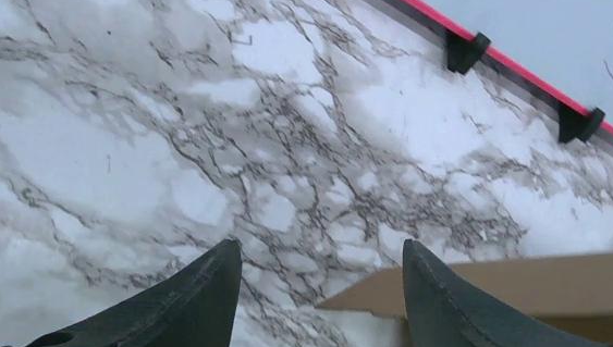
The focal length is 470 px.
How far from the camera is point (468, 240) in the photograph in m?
0.34

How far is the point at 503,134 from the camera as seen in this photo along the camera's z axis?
381 millimetres

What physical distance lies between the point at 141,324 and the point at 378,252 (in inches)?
9.02

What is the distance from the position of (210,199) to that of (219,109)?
50mm

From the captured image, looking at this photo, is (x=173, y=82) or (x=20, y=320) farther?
(x=173, y=82)

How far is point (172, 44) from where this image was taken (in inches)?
10.20

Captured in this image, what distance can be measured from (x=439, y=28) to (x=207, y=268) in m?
0.31

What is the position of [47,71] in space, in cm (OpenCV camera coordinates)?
(-11.9, -4.7, 22.7)

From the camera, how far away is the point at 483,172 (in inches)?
14.20

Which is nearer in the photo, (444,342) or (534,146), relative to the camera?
(444,342)

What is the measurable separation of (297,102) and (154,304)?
0.21m

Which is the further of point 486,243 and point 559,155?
point 559,155

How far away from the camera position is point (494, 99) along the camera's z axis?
38.4cm

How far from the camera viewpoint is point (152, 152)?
0.24 m

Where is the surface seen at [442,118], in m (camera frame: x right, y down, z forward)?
(0.103, -0.042, 0.349)

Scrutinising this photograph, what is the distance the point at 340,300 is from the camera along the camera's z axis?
26.5cm

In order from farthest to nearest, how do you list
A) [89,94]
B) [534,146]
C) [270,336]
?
1. [534,146]
2. [270,336]
3. [89,94]

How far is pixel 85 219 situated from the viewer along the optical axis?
223mm

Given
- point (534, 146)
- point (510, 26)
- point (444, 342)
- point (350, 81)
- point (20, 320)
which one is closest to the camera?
point (444, 342)

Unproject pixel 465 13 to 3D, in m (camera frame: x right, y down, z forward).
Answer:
(0.113, -0.114, 0.331)

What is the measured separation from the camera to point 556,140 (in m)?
0.42

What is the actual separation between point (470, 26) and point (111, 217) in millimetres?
269

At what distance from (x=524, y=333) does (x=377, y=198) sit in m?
0.23
